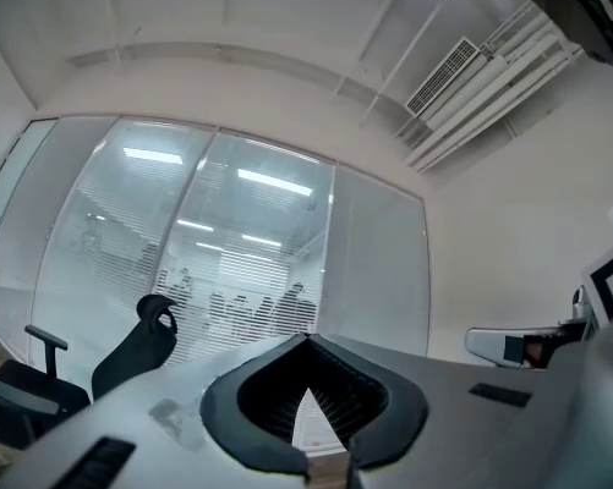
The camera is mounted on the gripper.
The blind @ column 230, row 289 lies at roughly 3.4 ft from the camera.
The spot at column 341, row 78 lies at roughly 5.2 ft from the camera.
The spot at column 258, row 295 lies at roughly 3.6 ft from the camera.
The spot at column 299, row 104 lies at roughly 5.3 ft from the camera.
